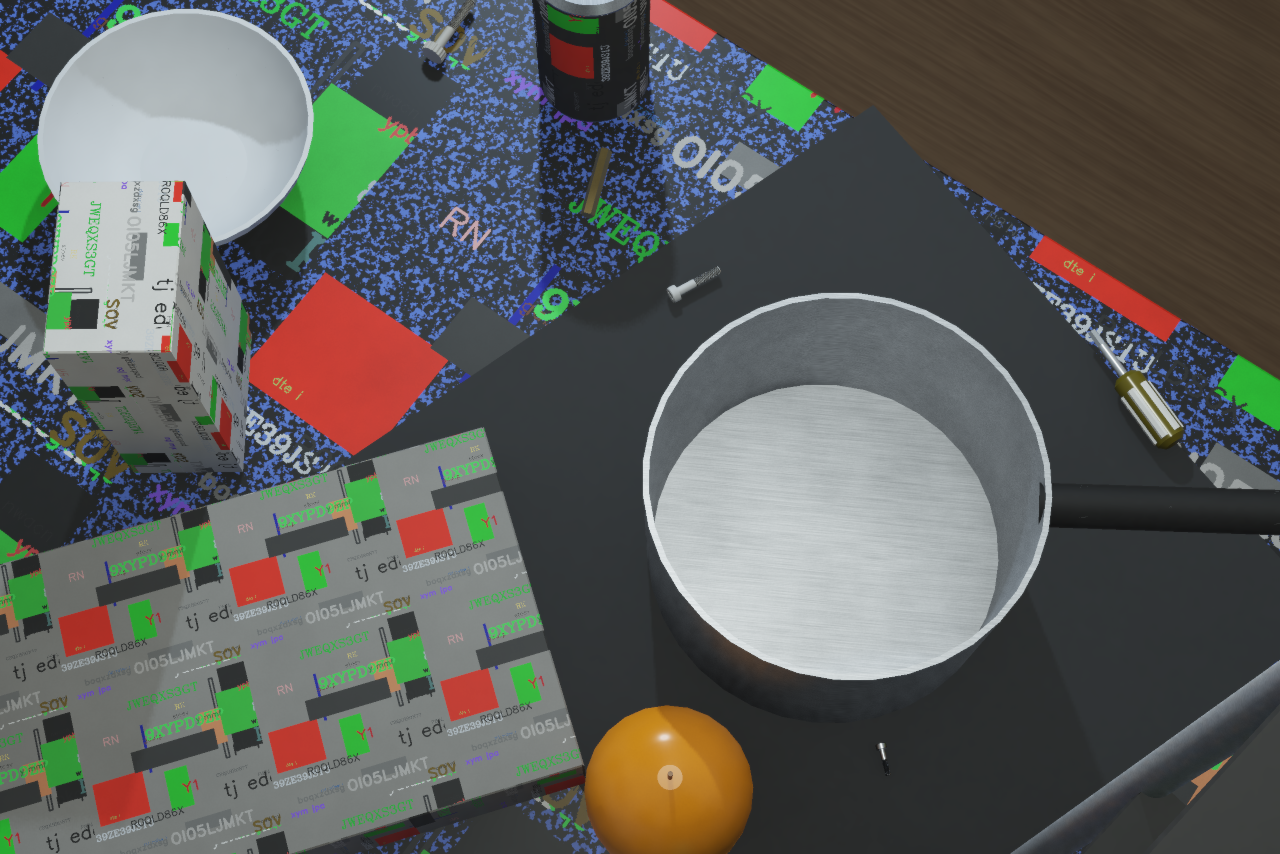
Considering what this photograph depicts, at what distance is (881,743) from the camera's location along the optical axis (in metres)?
0.979

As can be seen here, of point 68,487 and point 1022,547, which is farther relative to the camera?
point 68,487

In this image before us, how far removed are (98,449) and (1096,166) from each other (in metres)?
1.191

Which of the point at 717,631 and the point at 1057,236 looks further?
the point at 1057,236

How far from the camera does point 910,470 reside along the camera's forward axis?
40.70 inches

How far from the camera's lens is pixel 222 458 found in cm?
101.6

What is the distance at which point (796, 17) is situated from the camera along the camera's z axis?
197.1 cm

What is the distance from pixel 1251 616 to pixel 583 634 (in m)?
0.360

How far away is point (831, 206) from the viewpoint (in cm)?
109.5

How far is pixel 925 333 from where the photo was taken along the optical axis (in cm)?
96.1

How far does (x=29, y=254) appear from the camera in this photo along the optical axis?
3.558ft

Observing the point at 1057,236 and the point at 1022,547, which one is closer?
the point at 1022,547

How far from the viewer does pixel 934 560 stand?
39.99 inches

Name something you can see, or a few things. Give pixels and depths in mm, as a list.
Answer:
- pot [863,505]: 1027 mm
- bolt [691,284]: 1069 mm

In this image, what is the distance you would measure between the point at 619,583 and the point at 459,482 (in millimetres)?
106

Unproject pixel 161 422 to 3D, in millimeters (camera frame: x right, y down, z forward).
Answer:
(-246, -2, 964)

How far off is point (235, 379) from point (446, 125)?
0.209 meters

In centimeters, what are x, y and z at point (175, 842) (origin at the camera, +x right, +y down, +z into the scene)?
(-22.7, 20.3, 91.6)
